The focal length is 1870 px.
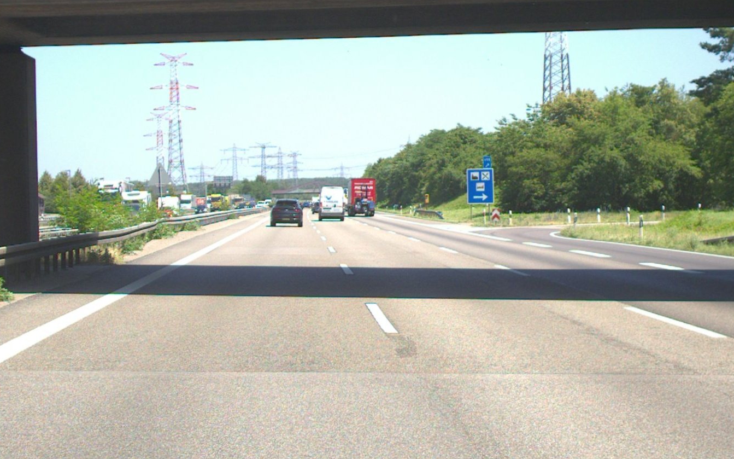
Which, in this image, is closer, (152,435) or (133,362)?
(152,435)

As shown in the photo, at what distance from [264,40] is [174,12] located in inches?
288

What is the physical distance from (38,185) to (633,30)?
41.8 feet

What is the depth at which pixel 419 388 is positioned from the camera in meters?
15.4

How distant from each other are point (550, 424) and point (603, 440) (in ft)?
2.81

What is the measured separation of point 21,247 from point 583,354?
15.6 m

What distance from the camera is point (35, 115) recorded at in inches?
1519

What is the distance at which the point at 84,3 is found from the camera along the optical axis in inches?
1207

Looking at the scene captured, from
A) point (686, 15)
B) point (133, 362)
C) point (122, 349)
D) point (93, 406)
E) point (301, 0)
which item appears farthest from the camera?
point (686, 15)

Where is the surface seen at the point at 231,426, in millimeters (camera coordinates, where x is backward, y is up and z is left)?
(-12699, -1329, 919)

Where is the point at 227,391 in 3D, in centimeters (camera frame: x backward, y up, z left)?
(-1502, -129, 112)

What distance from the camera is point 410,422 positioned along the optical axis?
13.1 meters

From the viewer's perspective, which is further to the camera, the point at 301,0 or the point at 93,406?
the point at 301,0

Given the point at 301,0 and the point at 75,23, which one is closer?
the point at 301,0

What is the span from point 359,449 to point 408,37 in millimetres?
28320

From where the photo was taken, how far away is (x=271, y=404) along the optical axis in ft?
46.1

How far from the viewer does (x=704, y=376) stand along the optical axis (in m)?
17.1

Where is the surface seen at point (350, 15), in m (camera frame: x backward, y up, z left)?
(-37.74, 4.29, 0.34)

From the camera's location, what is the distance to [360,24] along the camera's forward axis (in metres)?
37.8

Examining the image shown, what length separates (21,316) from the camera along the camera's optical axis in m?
24.4

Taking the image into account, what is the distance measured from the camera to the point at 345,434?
12.4m

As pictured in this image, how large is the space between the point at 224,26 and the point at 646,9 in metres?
8.50

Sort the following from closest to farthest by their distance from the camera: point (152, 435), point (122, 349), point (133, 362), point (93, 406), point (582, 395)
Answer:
point (152, 435), point (93, 406), point (582, 395), point (133, 362), point (122, 349)
